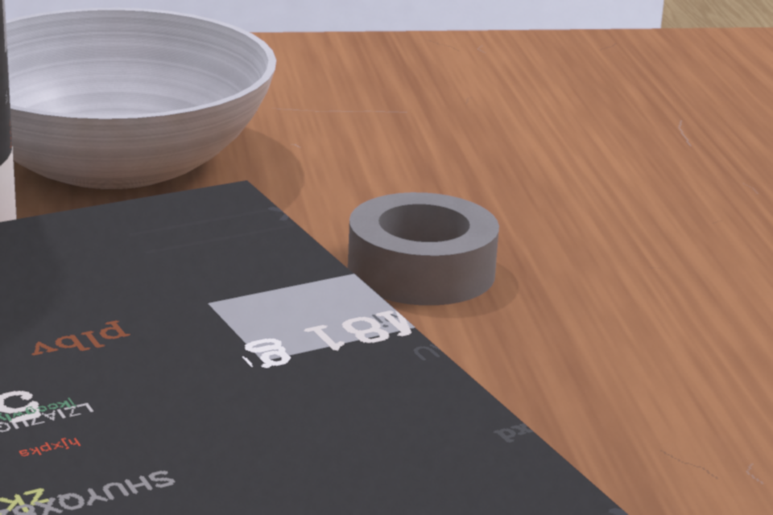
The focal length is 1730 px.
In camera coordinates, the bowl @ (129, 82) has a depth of 73 cm.
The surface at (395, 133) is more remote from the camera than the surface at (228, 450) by 29 cm.
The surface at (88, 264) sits 53 cm from the camera.
